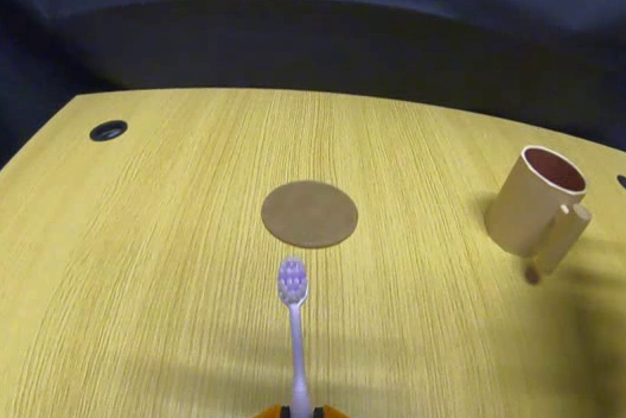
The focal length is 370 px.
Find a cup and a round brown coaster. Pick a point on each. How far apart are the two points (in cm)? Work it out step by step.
Cup: pixel (535, 214), depth ≈ 28.6 cm
Round brown coaster: pixel (308, 211), depth ≈ 33.2 cm
Offset in the image plane ≈ 19.8 cm
Depth offset = 33.2 - 28.6 = 4.6 cm
Straight-line distance = √(offset in the image plane² + depth offset²) = √(19.8² + 4.6²) = 20.3 cm
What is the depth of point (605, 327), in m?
0.274
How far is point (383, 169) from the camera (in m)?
0.385
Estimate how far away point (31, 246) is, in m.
0.283
